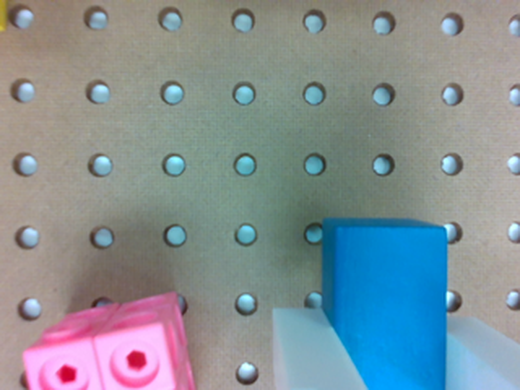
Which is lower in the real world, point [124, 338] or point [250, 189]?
point [250, 189]
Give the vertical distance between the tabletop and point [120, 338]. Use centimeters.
around 4 cm
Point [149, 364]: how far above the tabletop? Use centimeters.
around 4 cm
